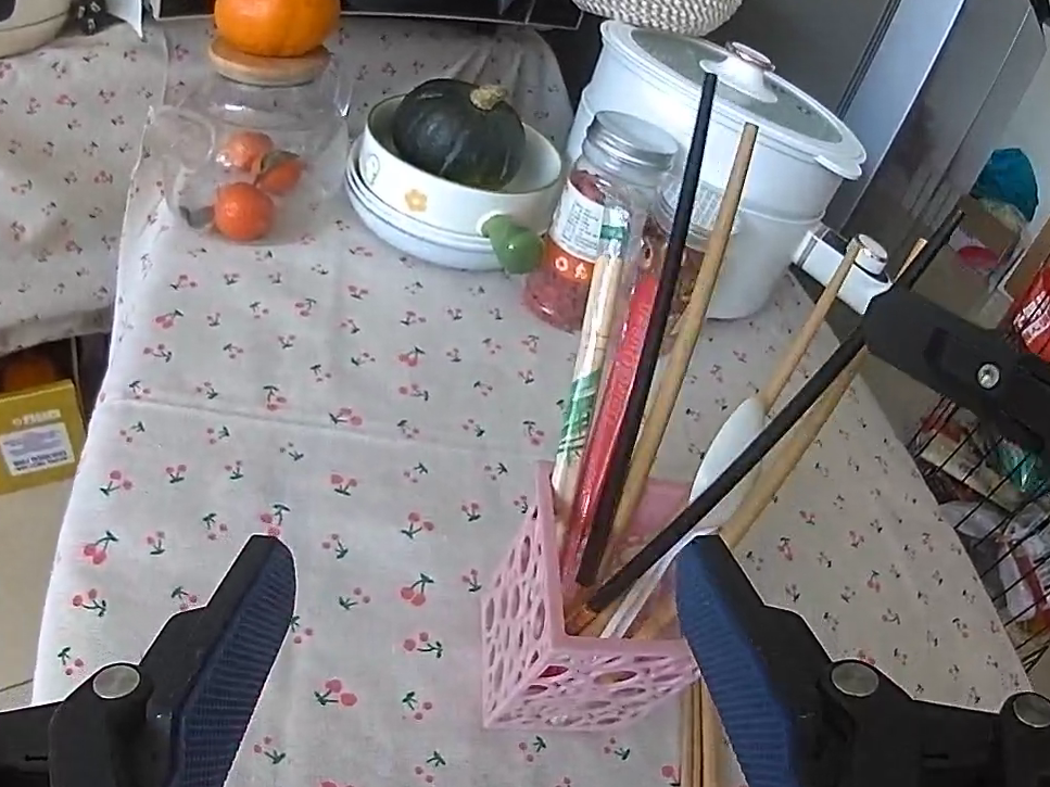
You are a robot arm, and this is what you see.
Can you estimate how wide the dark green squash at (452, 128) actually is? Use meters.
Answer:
It measures about 0.098 meters.
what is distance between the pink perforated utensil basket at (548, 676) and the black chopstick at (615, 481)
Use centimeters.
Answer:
Just about 7.5 centimeters.
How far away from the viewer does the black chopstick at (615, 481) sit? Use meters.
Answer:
It's 0.239 meters away.
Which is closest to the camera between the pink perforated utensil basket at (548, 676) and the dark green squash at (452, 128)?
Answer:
The pink perforated utensil basket.
